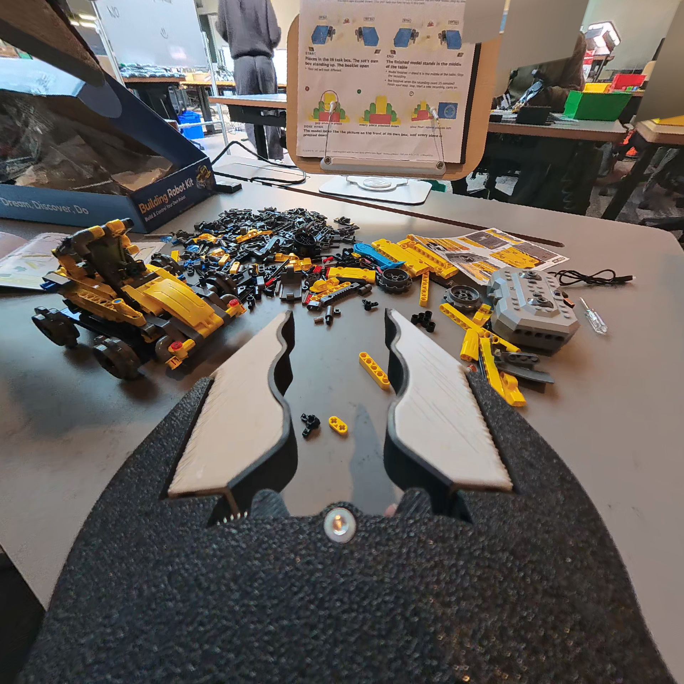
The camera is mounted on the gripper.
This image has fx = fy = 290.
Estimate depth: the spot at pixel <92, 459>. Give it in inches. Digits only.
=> 7.3
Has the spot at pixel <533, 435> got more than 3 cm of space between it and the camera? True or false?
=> true
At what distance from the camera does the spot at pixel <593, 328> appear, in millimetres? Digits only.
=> 287
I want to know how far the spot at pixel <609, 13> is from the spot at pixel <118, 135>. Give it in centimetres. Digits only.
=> 655.9
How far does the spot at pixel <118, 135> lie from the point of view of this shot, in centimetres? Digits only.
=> 47.8
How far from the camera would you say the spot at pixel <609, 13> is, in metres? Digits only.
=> 3.826
